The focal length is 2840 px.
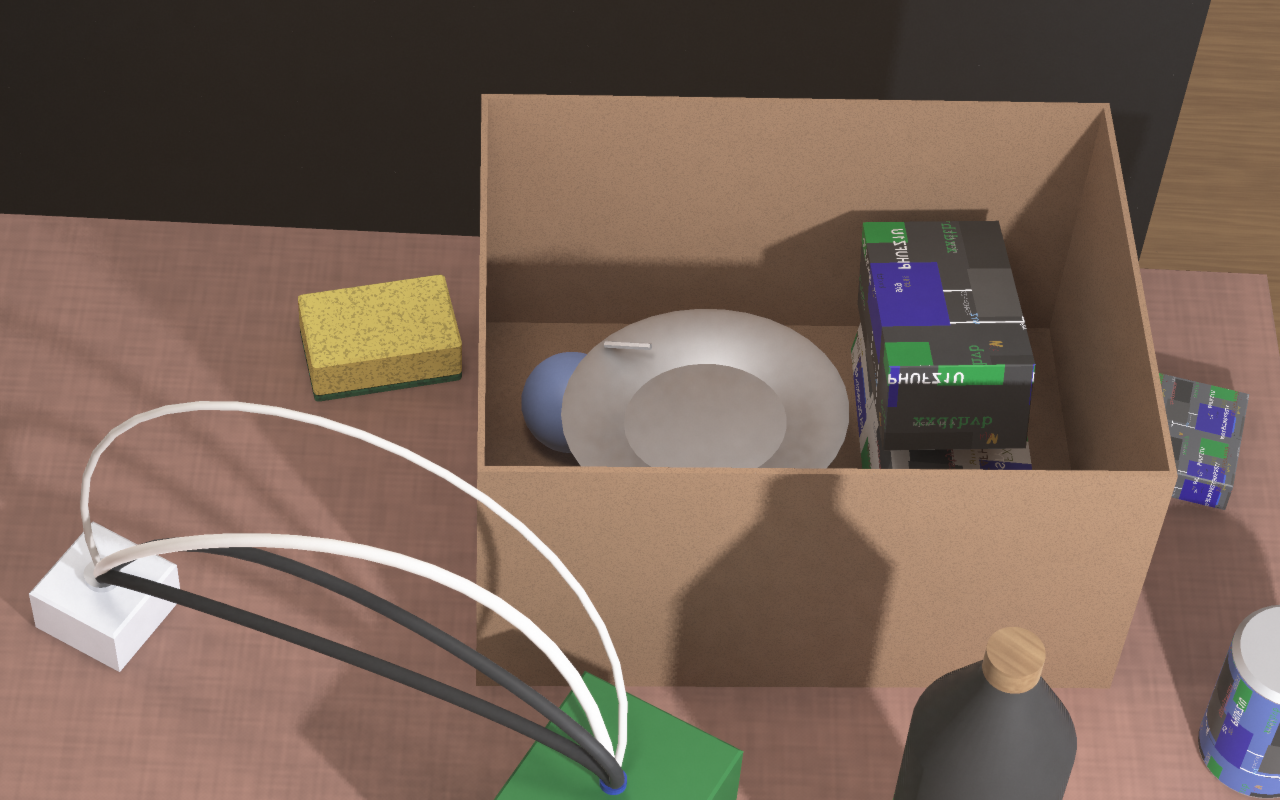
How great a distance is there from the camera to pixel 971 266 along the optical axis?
71.70 inches

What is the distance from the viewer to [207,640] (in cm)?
178.7

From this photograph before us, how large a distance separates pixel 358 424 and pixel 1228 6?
5.728ft

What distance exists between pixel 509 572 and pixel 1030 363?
0.343 metres

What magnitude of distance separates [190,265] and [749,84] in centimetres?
59.5

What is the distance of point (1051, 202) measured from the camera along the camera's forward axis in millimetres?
1880

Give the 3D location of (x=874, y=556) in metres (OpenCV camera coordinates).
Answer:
(0.138, 0.092, 1.679)

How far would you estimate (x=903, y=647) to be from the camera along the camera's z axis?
1755mm

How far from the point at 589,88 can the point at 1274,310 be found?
3.218 feet

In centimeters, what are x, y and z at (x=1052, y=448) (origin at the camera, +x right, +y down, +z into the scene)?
(27.8, 3.3, 191.3)

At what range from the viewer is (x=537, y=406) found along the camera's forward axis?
1.850 meters

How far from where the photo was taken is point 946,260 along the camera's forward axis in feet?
5.993

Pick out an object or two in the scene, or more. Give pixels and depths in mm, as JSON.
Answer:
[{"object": "plate", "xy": [706, 396], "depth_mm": 1827}, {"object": "sponge", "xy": [380, 337], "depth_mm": 1900}]

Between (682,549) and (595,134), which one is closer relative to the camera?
(682,549)

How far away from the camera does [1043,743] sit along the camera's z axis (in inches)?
57.55

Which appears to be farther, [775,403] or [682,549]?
[775,403]

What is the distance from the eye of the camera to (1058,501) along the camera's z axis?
1641 mm

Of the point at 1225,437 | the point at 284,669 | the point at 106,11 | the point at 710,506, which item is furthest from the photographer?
the point at 106,11
